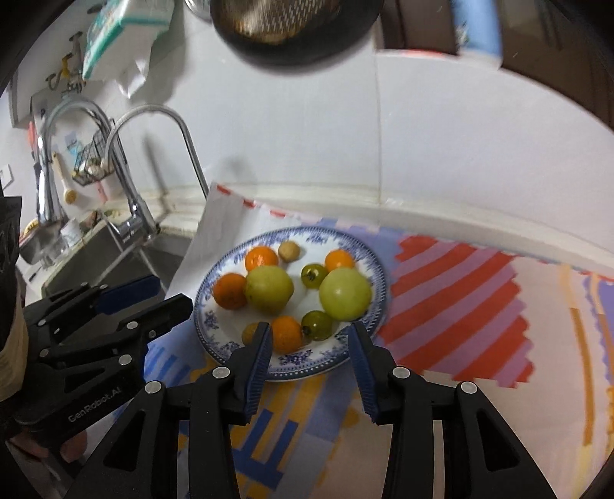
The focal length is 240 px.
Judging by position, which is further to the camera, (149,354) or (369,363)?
(149,354)

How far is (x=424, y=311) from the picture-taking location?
0.718ft

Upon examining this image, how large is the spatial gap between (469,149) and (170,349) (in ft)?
1.350

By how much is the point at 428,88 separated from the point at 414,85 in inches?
0.63

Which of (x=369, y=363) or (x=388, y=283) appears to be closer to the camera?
(x=369, y=363)

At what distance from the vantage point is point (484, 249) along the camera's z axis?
25.5 centimetres

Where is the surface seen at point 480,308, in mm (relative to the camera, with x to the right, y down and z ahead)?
(185, 48, 206)

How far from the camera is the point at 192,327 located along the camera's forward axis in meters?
0.239

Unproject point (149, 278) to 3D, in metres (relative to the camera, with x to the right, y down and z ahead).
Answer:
(-0.125, 0.011, 0.153)

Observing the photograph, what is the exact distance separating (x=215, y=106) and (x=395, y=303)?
381 millimetres

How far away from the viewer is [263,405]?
0.559 ft

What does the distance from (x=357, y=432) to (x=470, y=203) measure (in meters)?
0.289

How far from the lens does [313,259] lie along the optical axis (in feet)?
0.970

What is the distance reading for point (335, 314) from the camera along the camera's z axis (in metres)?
0.208

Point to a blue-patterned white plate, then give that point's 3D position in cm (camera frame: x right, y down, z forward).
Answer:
(302, 368), at (-0.6, 8.5, 18.1)

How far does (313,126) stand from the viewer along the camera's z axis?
10.68 inches

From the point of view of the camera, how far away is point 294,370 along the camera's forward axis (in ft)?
0.593

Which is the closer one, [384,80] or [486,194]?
[384,80]
